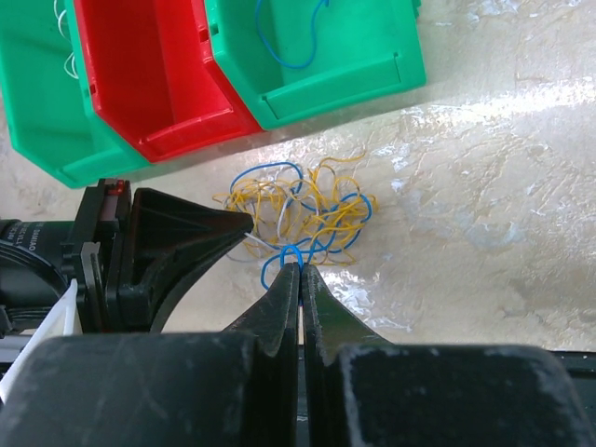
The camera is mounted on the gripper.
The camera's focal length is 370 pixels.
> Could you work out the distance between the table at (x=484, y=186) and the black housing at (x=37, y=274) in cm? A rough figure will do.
26 centimetres.
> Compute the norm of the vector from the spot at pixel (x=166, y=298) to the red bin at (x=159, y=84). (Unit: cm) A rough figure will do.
22 centimetres.
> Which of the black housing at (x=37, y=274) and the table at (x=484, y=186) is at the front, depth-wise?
The black housing.
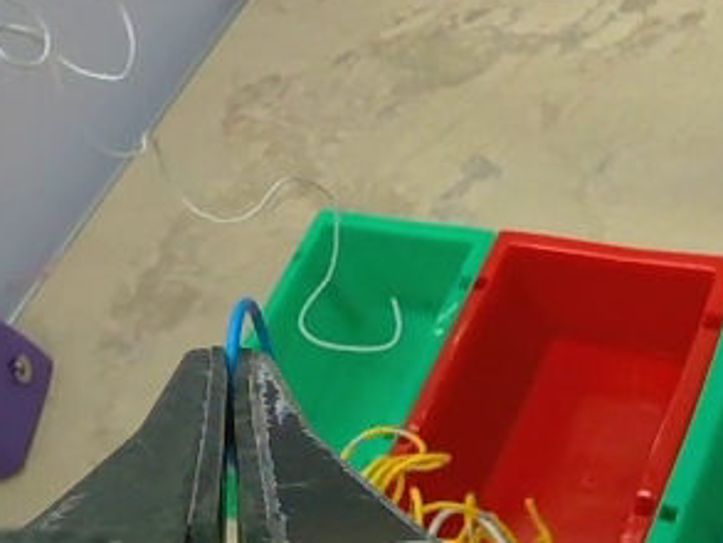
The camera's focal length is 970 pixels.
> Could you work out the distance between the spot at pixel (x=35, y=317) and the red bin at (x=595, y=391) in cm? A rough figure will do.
47 centimetres.
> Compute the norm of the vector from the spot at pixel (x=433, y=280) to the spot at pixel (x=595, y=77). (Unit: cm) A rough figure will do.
20 centimetres.
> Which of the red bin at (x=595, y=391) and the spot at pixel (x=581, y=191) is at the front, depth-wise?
The red bin at (x=595, y=391).
